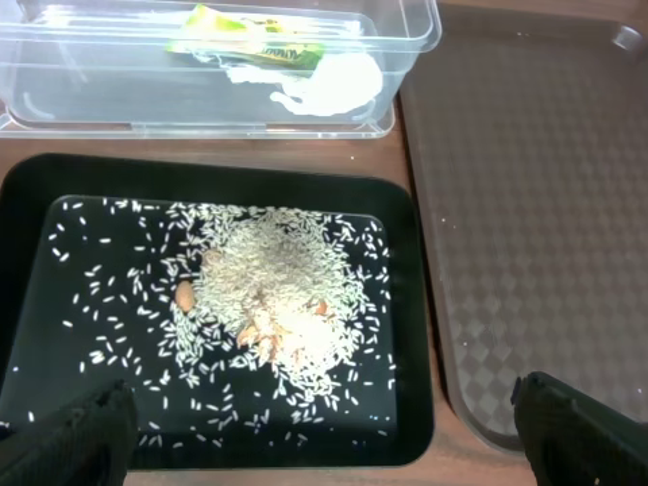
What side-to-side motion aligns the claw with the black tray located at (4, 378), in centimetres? My estimate is 19.2 cm to the left.
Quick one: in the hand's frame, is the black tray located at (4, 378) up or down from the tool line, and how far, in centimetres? Shift 11.7 cm down.
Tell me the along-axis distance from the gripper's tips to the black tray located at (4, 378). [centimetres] Close to 12.9 cm.
